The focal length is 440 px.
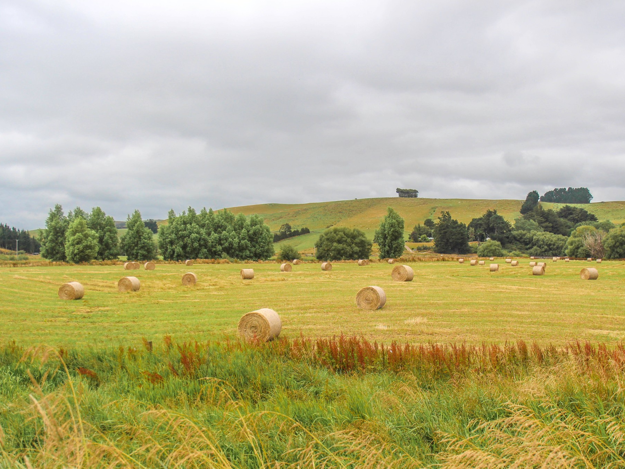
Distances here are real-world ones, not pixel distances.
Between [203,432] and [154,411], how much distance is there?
860 millimetres

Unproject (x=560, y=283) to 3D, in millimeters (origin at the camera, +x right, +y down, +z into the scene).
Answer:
(19549, 3901, 34229)

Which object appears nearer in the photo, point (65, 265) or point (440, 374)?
point (440, 374)

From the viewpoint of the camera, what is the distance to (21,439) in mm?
5023

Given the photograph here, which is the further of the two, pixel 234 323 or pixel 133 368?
pixel 234 323

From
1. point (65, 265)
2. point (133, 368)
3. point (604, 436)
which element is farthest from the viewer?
point (65, 265)

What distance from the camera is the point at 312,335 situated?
14677 mm

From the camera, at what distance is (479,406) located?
21.3ft

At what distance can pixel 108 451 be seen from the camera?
155 inches

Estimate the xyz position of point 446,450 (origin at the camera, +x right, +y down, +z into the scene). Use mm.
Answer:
(1662, 2685, 5408)

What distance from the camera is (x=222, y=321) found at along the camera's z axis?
59.3ft

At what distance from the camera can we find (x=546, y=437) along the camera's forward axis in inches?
191

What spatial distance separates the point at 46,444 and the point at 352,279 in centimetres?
3674

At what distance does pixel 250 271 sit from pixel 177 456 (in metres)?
36.8

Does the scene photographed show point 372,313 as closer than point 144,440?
No

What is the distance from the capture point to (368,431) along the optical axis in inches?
222

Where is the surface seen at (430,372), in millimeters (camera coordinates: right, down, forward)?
(2435, 2872, 9004)

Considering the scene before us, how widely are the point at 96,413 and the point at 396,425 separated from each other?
4.29m

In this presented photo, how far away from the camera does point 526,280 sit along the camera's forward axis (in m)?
38.2

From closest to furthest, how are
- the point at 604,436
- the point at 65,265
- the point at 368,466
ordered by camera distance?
the point at 368,466 < the point at 604,436 < the point at 65,265

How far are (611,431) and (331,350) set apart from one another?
6.02 metres

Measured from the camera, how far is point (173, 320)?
18.5 m

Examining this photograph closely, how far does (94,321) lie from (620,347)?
18.4 meters
